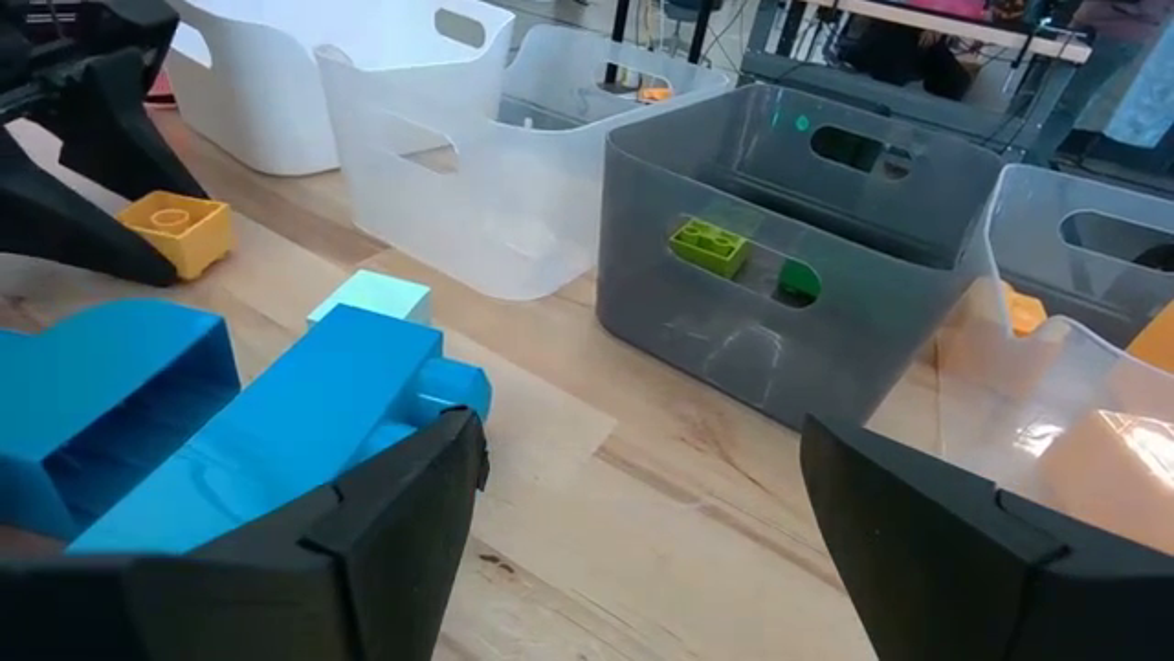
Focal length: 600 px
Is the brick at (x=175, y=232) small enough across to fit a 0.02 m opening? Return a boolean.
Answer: false
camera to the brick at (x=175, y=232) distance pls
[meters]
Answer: 0.24 m
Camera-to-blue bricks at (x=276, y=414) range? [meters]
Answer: 0.16 m
